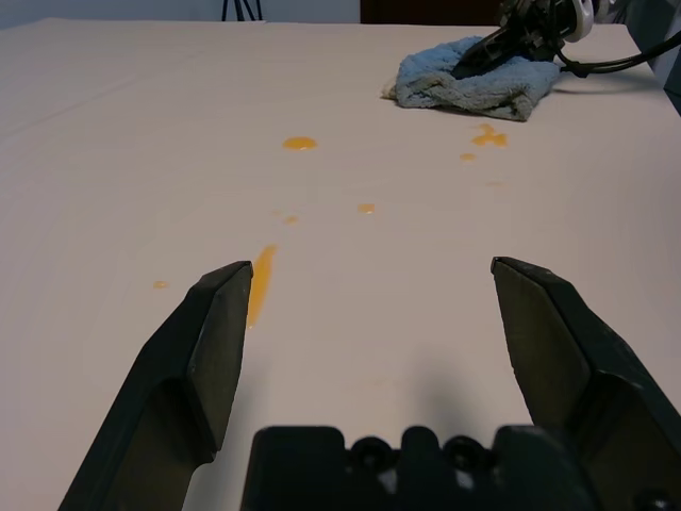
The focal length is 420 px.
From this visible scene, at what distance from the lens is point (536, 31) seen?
41.3 centimetres

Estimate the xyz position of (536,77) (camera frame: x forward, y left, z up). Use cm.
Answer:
(39.2, -18.4, 17.0)

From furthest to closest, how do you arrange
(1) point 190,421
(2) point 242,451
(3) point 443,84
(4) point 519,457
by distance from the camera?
(3) point 443,84 > (2) point 242,451 > (1) point 190,421 > (4) point 519,457

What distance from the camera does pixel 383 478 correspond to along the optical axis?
59 mm

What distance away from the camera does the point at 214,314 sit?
0.094m

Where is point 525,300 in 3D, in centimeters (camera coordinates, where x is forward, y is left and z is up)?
(10.8, -4.8, -1.1)

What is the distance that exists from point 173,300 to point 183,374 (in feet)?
0.480

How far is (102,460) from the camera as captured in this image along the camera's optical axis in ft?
0.205

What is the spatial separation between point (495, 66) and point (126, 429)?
0.457 metres

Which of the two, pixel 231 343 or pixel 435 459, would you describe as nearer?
pixel 435 459

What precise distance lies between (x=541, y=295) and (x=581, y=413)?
28 mm

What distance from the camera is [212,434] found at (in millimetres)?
86

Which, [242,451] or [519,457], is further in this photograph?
[242,451]

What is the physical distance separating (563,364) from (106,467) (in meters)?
0.085

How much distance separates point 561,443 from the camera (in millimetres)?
60

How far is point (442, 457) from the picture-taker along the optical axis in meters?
0.061

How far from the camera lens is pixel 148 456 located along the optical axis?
7.0 centimetres

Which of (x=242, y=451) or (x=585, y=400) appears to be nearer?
(x=585, y=400)

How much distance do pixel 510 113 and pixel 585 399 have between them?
0.361 metres

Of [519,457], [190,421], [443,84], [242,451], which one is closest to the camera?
[519,457]

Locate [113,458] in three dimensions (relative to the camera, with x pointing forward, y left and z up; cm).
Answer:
(6.3, 3.4, -3.0)

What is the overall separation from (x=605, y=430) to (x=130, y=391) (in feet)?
0.288

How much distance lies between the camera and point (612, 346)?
0.082 meters
